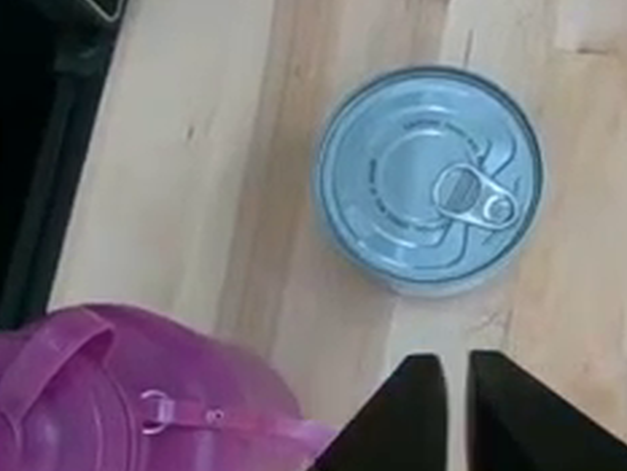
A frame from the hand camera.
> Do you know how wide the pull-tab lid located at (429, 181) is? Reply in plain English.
In reality, the pull-tab lid located at (429, 181) is 0.083 m wide.
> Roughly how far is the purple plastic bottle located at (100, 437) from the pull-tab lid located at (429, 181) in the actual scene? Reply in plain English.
The pull-tab lid located at (429, 181) lies at a distance from the purple plastic bottle located at (100, 437) of about 0.183 m.
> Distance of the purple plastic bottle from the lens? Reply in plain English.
The estimated depth of the purple plastic bottle from the camera is 0.173 m.
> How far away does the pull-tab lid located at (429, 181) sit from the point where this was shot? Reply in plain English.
The camera's distance to the pull-tab lid located at (429, 181) comes out to 0.329 m.
